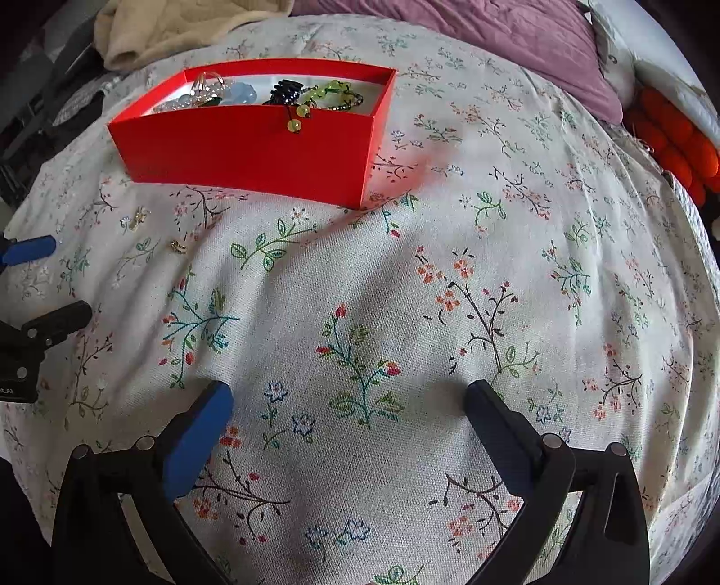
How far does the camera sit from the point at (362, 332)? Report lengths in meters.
Roughly 0.116 m from the viewpoint.
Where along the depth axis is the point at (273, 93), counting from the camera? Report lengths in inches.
It's 4.6 in away.
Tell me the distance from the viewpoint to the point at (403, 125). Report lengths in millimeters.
The point at (403, 125) sits about 195 mm away.
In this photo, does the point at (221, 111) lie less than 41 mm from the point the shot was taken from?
No
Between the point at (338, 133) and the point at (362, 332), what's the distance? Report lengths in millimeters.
89 mm
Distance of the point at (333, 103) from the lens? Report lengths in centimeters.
Roughly 13.5 cm.
